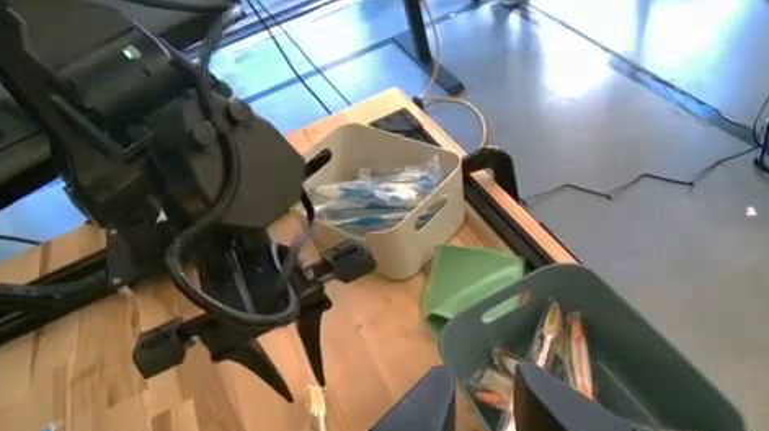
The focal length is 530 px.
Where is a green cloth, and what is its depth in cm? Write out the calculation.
Pixel: (464, 279)
Endpoints: (422, 304), (498, 250)
Size in the image = √((498 - 422)² + (304 - 250)²) = 93 px
Physical size ≈ 9.7 cm
Depth = focal length · physical size / size in the image = 530 · 9.7 / 93 = 55.3 cm
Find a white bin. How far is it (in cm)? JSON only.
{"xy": [382, 193], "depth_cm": 56.4}
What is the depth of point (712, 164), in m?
1.817
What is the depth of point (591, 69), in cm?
237.1
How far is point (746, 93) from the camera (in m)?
2.030
